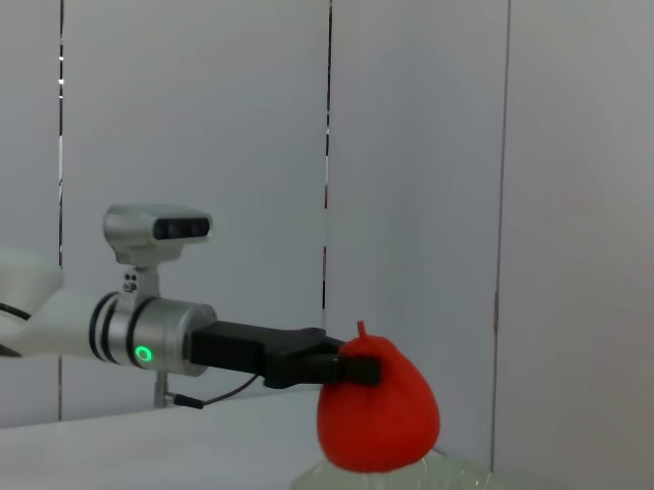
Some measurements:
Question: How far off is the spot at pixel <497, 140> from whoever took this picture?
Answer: 26.8 in

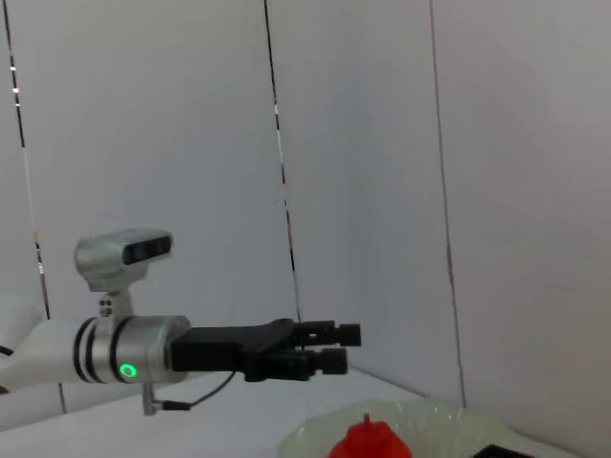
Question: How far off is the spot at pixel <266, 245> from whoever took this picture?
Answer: 39.5 in

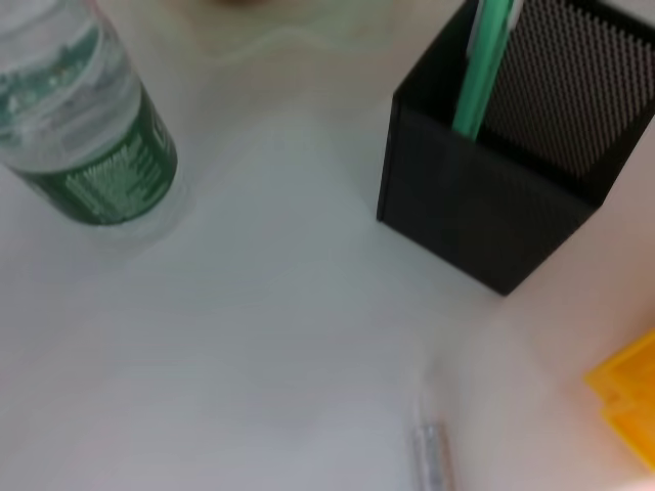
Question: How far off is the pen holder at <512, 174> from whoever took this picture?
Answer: 7.6 in

